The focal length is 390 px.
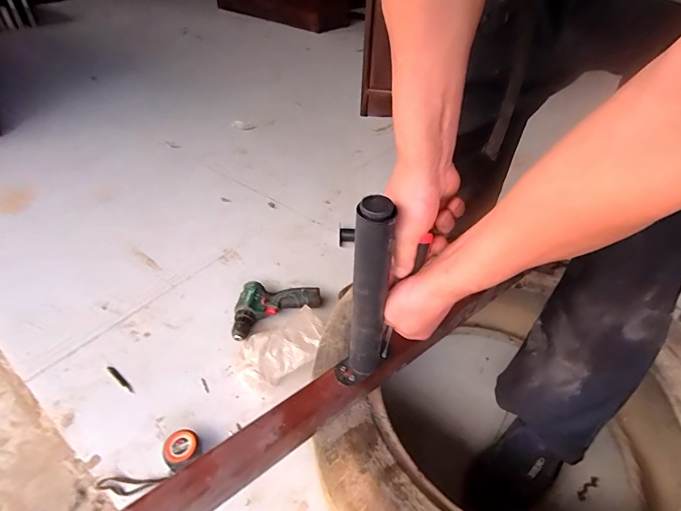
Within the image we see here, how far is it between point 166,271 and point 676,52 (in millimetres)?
1071

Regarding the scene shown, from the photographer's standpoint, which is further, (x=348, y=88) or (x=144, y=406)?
(x=348, y=88)

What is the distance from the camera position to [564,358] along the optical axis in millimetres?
499

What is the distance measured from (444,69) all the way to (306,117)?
5.448 feet

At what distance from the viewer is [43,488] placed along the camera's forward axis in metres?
0.743

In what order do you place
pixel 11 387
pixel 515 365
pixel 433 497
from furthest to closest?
pixel 11 387 → pixel 515 365 → pixel 433 497

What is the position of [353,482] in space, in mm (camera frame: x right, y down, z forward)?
(15, 266, 462)

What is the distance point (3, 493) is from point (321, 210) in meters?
0.979

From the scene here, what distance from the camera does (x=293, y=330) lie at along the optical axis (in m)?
0.812

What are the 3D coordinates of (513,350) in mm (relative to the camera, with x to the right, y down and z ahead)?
(366, 202, 835)

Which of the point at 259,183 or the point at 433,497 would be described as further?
the point at 259,183

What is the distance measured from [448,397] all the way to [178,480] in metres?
0.569

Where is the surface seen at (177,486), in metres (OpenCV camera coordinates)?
(-0.168, 0.239, 0.407)

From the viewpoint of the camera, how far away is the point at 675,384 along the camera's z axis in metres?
0.582

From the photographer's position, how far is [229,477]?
42.8cm

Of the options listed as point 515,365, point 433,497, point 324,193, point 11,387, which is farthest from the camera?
point 324,193

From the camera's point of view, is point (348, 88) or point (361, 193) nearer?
point (361, 193)

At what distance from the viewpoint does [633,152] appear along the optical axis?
0.237 metres

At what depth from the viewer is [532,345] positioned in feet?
1.900

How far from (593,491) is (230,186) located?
121.8cm

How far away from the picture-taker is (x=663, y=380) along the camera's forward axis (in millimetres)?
598

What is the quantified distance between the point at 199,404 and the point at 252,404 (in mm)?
103

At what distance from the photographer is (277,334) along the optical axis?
2.658ft
